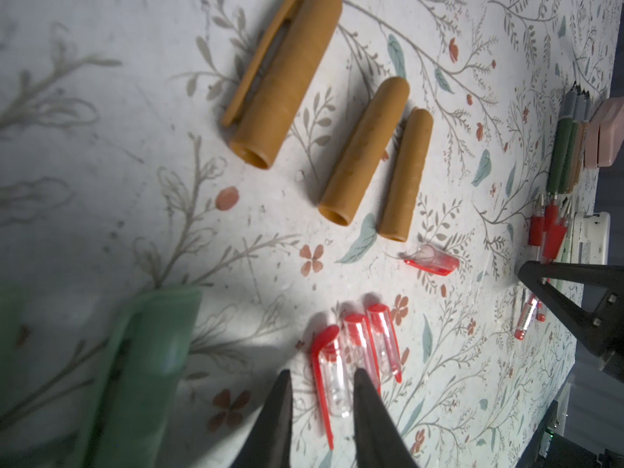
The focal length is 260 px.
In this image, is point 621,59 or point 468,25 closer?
point 468,25

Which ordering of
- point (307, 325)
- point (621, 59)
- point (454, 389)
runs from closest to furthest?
point (307, 325) < point (454, 389) < point (621, 59)

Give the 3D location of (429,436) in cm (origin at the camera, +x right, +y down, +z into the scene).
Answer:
(8.1, 13.0, 17.7)

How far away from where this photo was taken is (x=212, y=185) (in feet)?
0.252

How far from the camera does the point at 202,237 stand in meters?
0.077

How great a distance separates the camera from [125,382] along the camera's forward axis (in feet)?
0.206

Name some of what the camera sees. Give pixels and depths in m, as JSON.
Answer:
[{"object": "pale green cap", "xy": [150, 364], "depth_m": 0.064}]

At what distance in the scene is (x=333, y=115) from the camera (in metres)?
0.100

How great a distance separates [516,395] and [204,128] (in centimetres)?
41.4

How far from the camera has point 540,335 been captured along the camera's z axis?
34.4 cm

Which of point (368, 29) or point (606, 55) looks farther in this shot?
point (606, 55)

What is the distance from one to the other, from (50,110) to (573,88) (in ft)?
1.460

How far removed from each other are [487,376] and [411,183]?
0.222 m

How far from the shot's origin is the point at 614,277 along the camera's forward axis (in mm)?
184

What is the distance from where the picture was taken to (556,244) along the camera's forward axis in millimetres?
299

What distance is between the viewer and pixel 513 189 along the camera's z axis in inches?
8.78

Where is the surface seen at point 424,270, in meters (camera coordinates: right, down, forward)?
(0.061, 0.019, 0.140)

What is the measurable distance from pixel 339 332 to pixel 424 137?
90 millimetres
